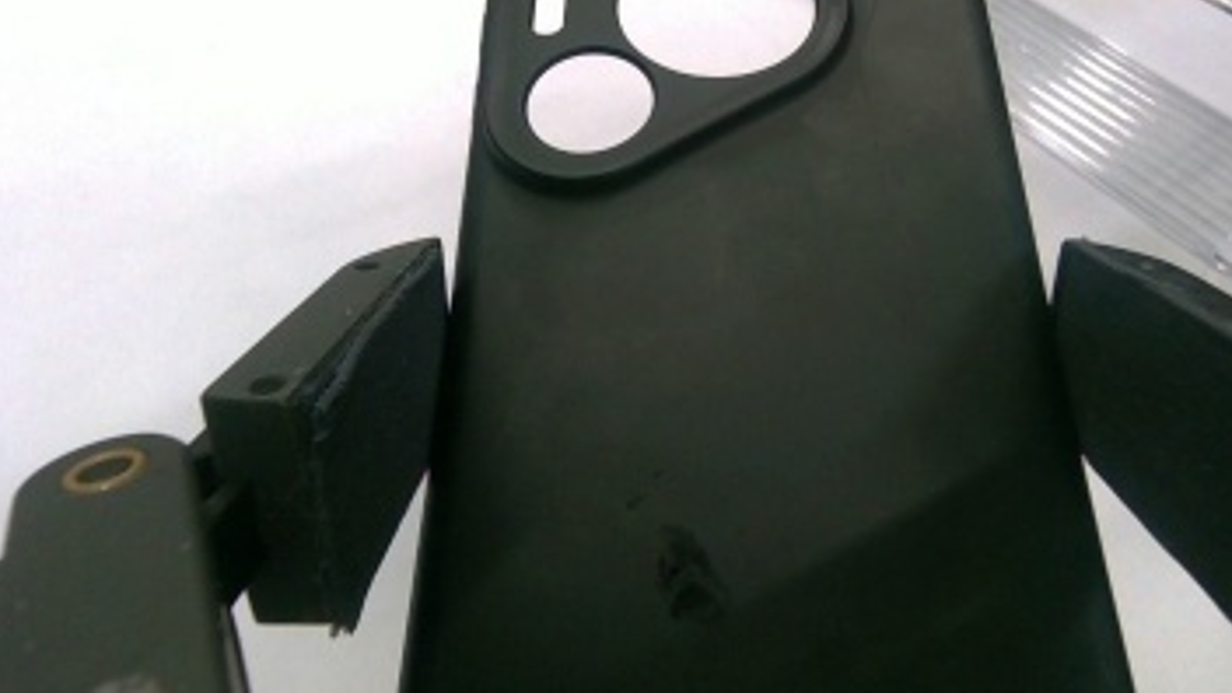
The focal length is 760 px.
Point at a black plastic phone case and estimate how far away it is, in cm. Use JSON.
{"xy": [757, 502], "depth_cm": 7.9}
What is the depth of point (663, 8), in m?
0.314
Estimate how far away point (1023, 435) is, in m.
0.081
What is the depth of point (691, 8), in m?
0.317
